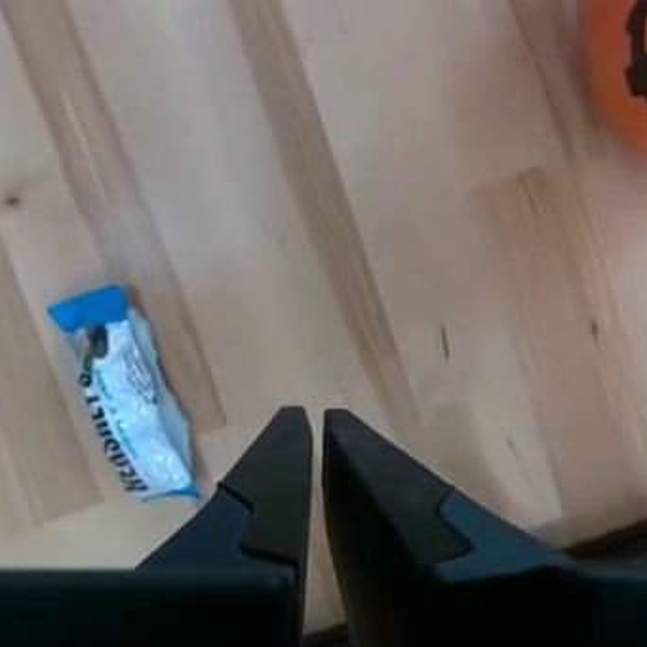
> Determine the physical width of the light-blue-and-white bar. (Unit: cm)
Around 3.0 cm.
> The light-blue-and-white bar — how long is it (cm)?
Around 8.2 cm.
